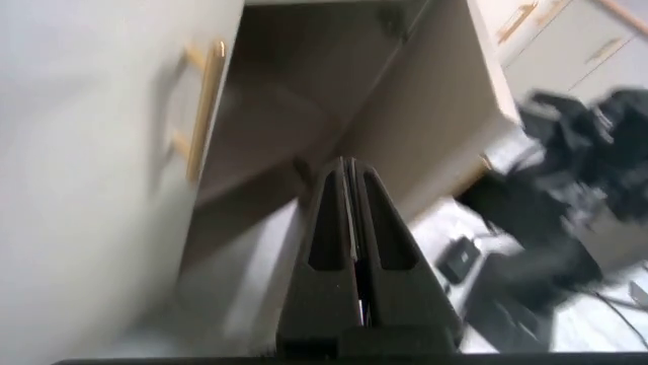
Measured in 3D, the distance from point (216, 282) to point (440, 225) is 33in.
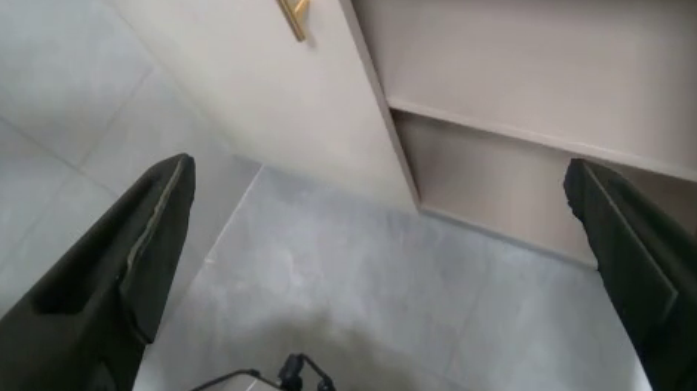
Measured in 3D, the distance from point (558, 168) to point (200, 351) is 30in.
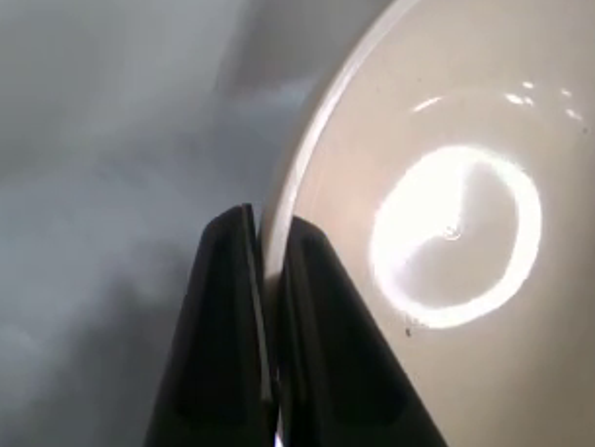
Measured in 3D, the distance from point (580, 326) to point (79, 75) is 12in.
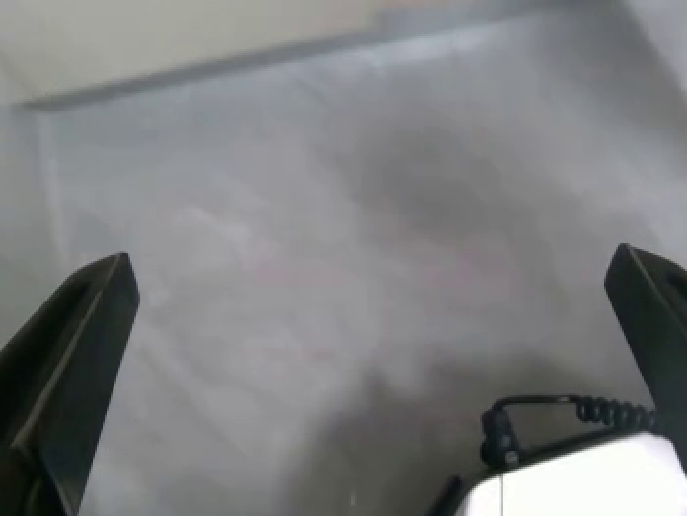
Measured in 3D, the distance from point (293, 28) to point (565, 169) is 15in.
